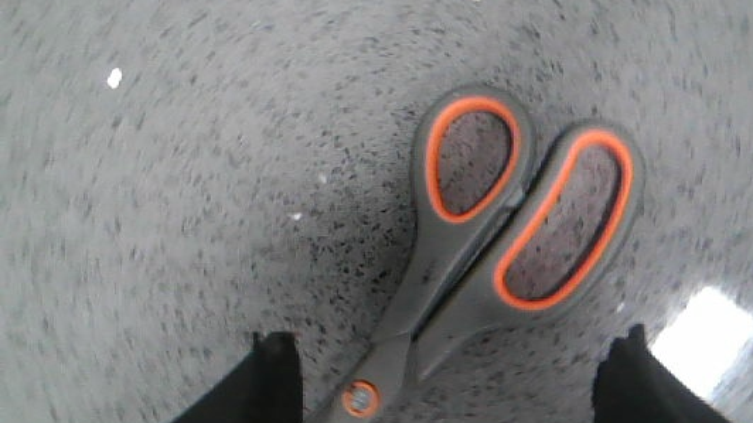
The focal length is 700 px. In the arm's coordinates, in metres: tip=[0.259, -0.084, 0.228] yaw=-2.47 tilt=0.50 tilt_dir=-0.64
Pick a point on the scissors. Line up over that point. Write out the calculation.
Scissors: pixel (455, 296)
Going straight down, the gripper lands at: (487, 335)
Error right in the picture ≈ -0.011 m
Error up in the picture ≈ 0.012 m
Picture right, in the arm's axes = (cos(yaw), sin(yaw)) = (cos(-2.47), sin(-2.47)) = (-0.783, -0.622)
Picture up, in the arm's axes = (-sin(yaw), cos(yaw)) = (0.622, -0.783)
Move = error right · picture right + error up · picture up = -0.011 · (-0.783, -0.622) + 0.012 · (0.622, -0.783) = (0.016, -0.003) m
New position = tip + move = (0.259, -0.084) + (0.016, -0.003) = (0.275, -0.087) m
Length of the move = √(0.016² + (-0.003)²) = 0.016 m
Lined up before the move (within 0.02 m)? 0.016 < 0.02, so yes
